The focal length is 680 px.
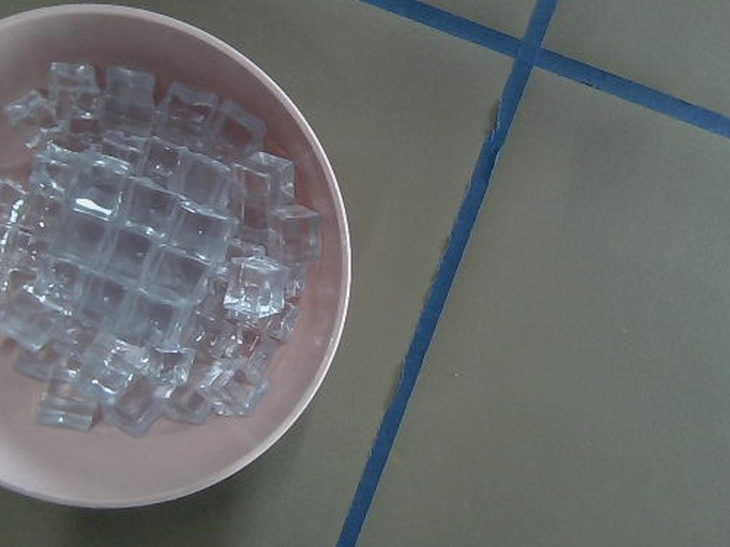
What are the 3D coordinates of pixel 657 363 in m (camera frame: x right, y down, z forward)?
(0.162, 0.050, 0.369)

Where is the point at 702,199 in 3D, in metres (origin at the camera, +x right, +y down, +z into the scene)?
(0.184, -0.040, 0.363)

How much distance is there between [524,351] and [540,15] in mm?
181

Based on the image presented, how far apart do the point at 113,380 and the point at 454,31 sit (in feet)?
0.812

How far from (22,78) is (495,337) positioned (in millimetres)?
262

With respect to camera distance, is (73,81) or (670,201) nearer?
(73,81)

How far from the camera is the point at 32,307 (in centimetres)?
32.4

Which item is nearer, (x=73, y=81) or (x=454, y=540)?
(x=73, y=81)

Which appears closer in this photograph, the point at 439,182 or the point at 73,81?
the point at 73,81

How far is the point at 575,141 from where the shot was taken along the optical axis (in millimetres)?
361

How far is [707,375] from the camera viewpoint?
369 mm

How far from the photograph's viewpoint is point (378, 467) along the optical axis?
0.376 metres

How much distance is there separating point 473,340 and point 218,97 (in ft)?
0.596

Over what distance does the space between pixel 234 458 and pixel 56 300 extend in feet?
0.386

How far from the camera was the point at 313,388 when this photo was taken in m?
0.279

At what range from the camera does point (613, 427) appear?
0.373 m

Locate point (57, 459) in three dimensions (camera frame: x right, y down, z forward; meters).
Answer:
(-0.138, 0.084, 0.308)

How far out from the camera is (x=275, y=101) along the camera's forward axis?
0.273 meters

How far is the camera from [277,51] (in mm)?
361

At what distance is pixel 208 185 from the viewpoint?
12.57 inches

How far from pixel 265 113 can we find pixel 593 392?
0.230m
